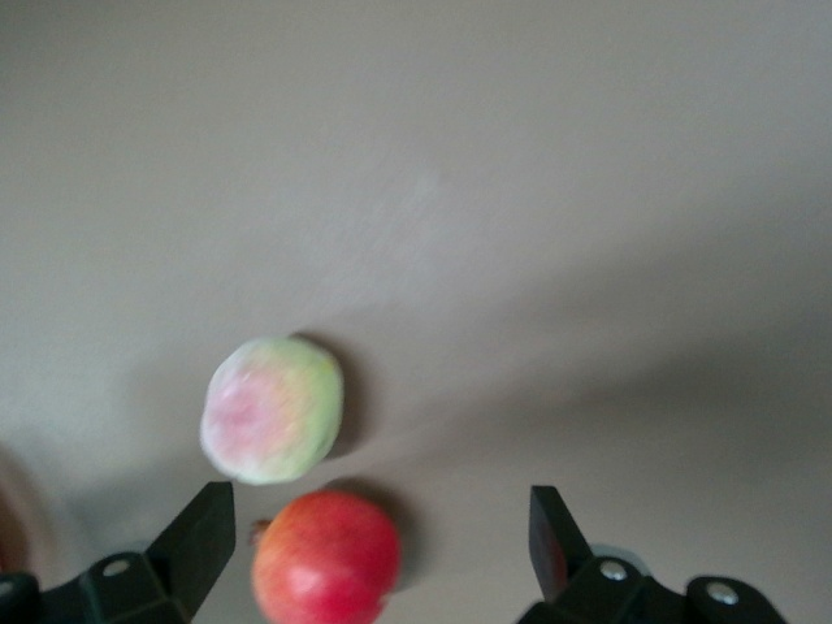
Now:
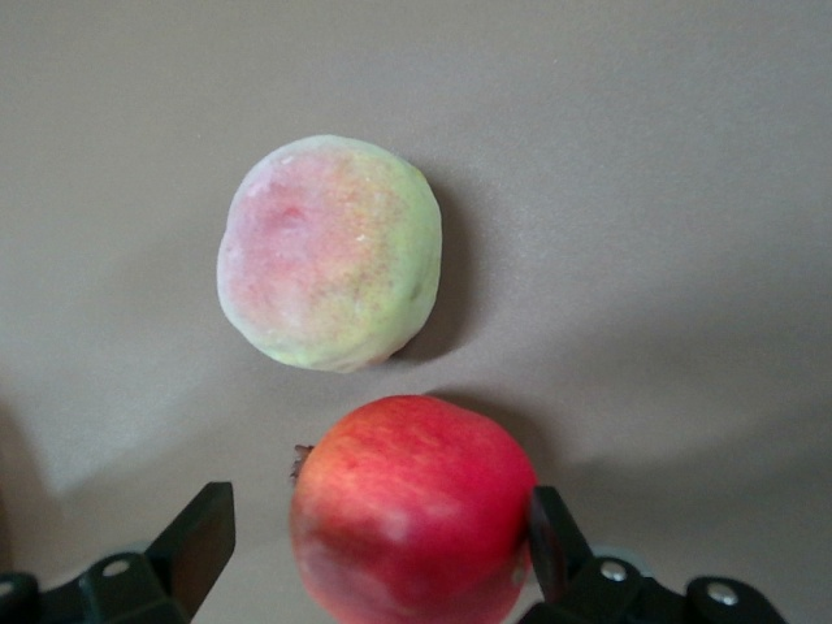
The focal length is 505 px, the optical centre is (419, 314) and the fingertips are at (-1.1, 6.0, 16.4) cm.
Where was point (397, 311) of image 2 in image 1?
[312, 456]
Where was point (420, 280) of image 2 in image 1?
[327, 434]
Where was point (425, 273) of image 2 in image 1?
[330, 429]
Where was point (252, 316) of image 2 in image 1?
[227, 463]
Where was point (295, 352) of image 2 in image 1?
[253, 479]
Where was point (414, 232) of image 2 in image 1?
[321, 414]
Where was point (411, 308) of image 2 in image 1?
[322, 451]
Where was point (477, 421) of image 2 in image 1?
[366, 513]
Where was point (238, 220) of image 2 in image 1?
[215, 410]
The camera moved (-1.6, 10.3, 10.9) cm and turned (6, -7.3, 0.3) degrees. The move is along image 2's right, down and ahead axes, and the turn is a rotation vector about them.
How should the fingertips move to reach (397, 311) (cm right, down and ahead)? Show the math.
Match in image 1: (312, 456)
Lens distortion: small
Without the rotation = (312, 456) rotated by (-6, 7.3, -0.3) degrees = (376, 512)
Shift in y = 512 − 311 = 201 px
Pixels from centre = 512 − 314 = 198 px
Depth = (focal length × move down − pixels from centre × move ahead) / shift = (505 × 10.3 − 198 × 10.9) / 201 = (5201.5 − 2158.2) / 201 = 3043.3 / 201 = 15.1 cm
Right of the camera = (x − centre x) × depth / focal length = (397 − 419) × 15.1 / 505 = -0.7 cm
Down from the camera = (y − centre y) × depth / focal length = (311 − 314) × 15.1 / 505 = -0.1 cm
Offset = (right, down, depth) − fingertips = (-0.7, -0.1, 15.1) − (-1.1, 6.0, 16.4) = (0.4, -6.1, -1.3) cm
Would closing now pinch that exact spot? no
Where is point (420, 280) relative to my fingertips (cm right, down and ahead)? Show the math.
Match in image 1: (327, 434)
Lens distortion: small
Without the rotation = (327, 434) rotated by (-6, 7.3, -0.3) degrees = (391, 490)
Shift in y = 490 − 280 = 210 px
Pixels from centre = 490 − 314 = 176 px
Depth = (focal length × move down − pixels from centre × move ahead) / shift = (505 × 10.3 − 176 × 10.9) / 210 = (5201.5 − 1918.4) / 210 = 3283.1 / 210 = 15.6 cm
Right of the camera = (x − centre x) × depth / focal length = (420 − 419) × 15.6 / 505 = 0.0 cm
Down from the camera = (y − centre y) × depth / focal length = (280 − 314) × 15.6 / 505 = -1.1 cm
Offset = (right, down, depth) − fingertips = (0.0, -1.1, 15.6) − (-1.1, 6.0, 16.4) = (1.1, -7.1, -0.8) cm
Would closing now pinch that exact spot? no
